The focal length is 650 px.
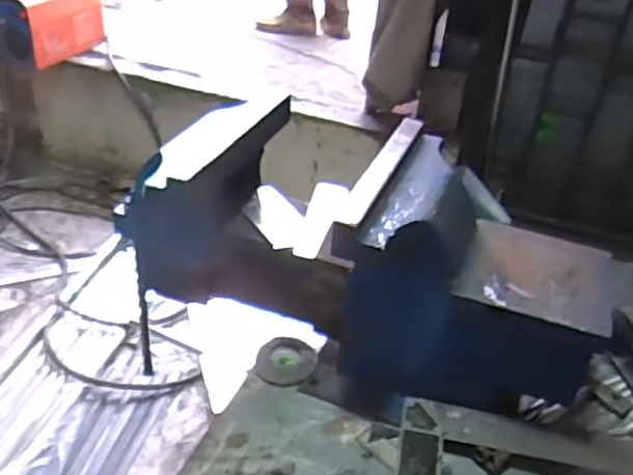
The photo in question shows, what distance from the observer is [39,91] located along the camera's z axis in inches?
81.99

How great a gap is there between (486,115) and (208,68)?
1.15 metres

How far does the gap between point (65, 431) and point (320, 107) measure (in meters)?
1.06

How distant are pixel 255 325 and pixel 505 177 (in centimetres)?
79.4

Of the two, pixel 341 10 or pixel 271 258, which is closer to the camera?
pixel 271 258

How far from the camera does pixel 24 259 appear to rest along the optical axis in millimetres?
1725

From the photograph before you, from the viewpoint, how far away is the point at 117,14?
2684 millimetres

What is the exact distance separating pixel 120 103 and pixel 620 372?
1672mm

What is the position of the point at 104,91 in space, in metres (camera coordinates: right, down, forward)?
(-0.666, -0.457, 2.031)

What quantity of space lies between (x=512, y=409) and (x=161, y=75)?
1.44 metres

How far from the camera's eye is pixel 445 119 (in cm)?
174.7

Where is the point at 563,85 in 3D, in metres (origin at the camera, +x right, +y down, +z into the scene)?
(0.616, -0.379, 1.612)

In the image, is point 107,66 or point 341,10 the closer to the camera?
point 107,66

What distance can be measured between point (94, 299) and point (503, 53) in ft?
3.87

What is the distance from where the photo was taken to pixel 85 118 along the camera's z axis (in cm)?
210.7

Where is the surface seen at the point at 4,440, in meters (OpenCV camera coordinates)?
(-0.604, 0.393, 1.254)

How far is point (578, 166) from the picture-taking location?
1716 millimetres

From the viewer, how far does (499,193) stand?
71.04 inches

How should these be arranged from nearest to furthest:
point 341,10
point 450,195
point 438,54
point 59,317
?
1. point 450,195
2. point 59,317
3. point 438,54
4. point 341,10

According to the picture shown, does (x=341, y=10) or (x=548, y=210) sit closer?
(x=548, y=210)

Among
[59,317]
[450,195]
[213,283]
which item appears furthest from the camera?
[59,317]

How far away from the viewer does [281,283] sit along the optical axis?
2.401ft

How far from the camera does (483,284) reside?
64.5 centimetres
